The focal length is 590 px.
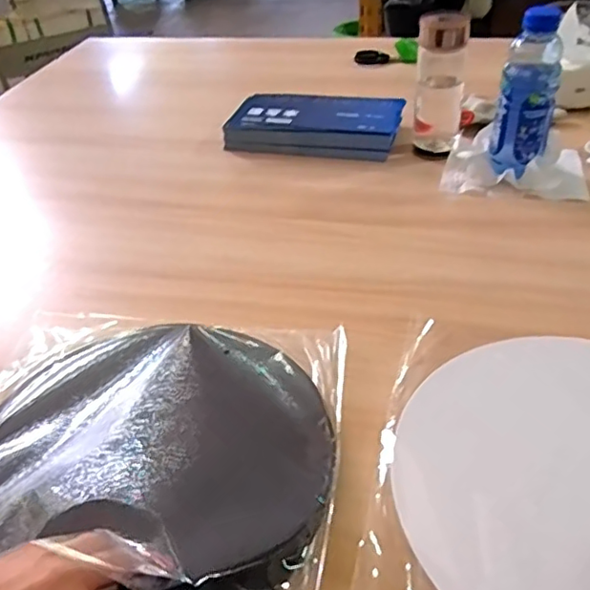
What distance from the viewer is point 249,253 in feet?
2.402

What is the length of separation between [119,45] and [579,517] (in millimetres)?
1347

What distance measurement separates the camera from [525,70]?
0.723m

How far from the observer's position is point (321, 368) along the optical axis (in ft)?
1.812

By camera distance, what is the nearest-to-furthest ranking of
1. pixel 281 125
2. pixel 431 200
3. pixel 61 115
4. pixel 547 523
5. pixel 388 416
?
pixel 547 523 < pixel 388 416 < pixel 431 200 < pixel 281 125 < pixel 61 115

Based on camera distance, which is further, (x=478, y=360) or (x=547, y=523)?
(x=478, y=360)

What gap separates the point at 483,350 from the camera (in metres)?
0.551

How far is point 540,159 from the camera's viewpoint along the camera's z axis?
776mm

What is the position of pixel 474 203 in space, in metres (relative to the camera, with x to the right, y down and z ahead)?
(0.239, -0.121, 0.780)

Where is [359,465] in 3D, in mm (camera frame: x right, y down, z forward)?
(52, 138, 475)

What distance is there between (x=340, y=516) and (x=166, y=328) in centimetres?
27.2

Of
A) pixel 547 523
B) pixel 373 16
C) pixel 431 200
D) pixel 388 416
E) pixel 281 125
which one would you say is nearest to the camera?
pixel 547 523

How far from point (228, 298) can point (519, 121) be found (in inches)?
17.02

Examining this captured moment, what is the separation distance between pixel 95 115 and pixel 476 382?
2.759ft

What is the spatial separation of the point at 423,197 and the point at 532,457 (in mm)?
424

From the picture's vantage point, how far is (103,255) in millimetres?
720

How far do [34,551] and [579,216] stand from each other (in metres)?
0.685

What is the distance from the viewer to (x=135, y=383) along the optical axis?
0.535m

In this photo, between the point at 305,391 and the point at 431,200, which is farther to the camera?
the point at 431,200

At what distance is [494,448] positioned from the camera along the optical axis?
48.1 centimetres

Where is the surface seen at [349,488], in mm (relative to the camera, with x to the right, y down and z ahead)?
(43, 151, 459)

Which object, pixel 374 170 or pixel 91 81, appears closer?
pixel 374 170

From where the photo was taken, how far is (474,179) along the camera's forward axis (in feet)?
2.605
